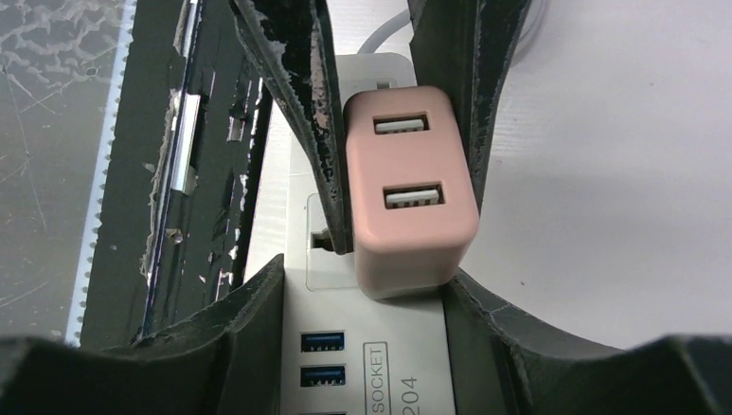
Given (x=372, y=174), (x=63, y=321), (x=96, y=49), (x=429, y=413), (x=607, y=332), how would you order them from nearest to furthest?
(x=372, y=174) < (x=429, y=413) < (x=607, y=332) < (x=63, y=321) < (x=96, y=49)

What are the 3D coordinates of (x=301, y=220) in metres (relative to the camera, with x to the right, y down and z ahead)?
(-0.021, 0.004, 0.134)

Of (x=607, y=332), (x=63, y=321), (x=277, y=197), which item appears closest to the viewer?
(x=607, y=332)

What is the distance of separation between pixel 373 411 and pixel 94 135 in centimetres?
30.7

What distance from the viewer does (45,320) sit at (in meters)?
0.301

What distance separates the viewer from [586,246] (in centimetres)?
22.3

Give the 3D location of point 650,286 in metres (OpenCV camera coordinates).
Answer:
(0.151, 0.042, 0.214)

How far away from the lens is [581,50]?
23.6cm

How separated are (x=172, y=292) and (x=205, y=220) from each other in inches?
2.15

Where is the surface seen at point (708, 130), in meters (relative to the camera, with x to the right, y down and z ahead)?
(0.182, -0.041, 0.215)

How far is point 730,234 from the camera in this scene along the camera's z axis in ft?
0.681

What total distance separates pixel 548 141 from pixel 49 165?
1.177ft

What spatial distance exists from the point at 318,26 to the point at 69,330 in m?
0.326

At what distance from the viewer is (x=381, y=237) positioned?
8.0cm

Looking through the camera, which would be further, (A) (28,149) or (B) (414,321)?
(A) (28,149)

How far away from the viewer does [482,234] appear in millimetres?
237

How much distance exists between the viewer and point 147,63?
30.4 cm

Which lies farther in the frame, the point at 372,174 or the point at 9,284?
the point at 9,284

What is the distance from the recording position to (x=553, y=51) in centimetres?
23.9

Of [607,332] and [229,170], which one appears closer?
[607,332]

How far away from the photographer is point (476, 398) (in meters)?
0.093

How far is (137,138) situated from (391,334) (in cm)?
26.4

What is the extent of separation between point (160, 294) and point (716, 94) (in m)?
0.356
